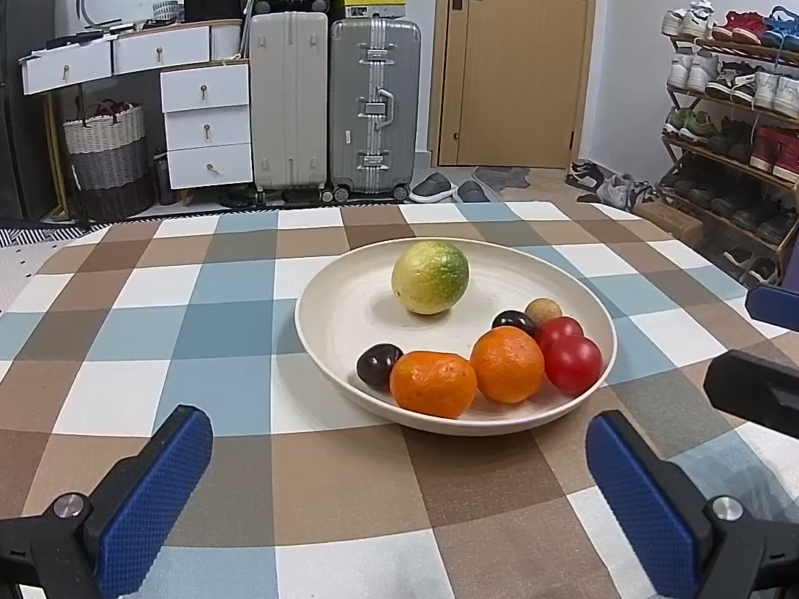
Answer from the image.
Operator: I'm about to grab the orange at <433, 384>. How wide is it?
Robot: 4.0 centimeters
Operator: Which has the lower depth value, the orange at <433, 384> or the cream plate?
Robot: the orange
